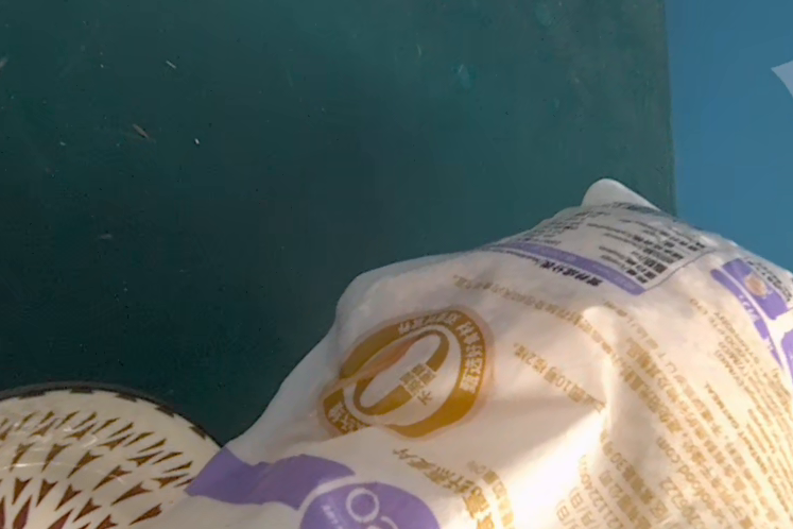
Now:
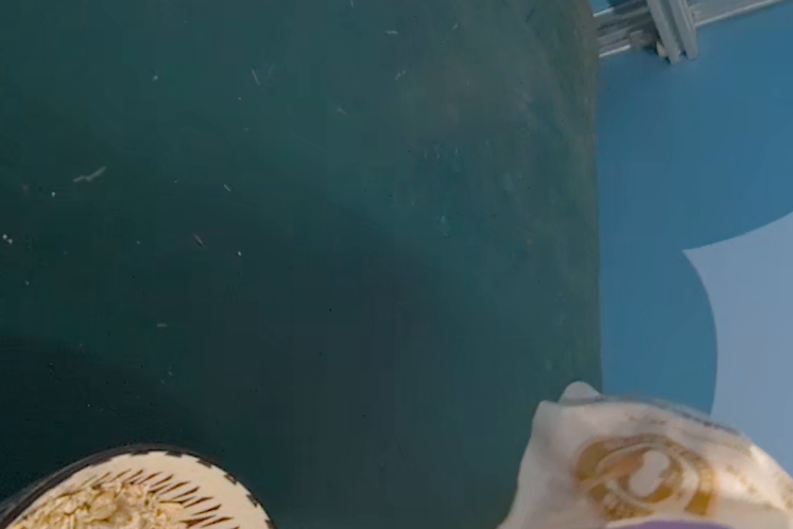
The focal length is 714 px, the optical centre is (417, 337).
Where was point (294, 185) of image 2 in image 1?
[260, 51]
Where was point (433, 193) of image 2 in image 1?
[446, 40]
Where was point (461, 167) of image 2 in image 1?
[480, 3]
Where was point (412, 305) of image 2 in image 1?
[429, 174]
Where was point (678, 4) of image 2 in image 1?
out of view
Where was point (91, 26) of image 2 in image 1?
out of view
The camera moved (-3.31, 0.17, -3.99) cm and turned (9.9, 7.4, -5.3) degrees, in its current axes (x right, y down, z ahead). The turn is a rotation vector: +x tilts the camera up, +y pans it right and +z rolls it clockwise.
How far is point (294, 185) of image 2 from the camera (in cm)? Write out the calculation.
In image 1: (260, 51)
Lens distortion: small, but non-square pixels can throw off triangulation
Depth ~ 31.5 cm
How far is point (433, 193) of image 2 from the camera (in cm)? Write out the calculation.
In image 1: (446, 40)
Lens distortion: small, but non-square pixels can throw off triangulation
Depth ~ 42.5 cm
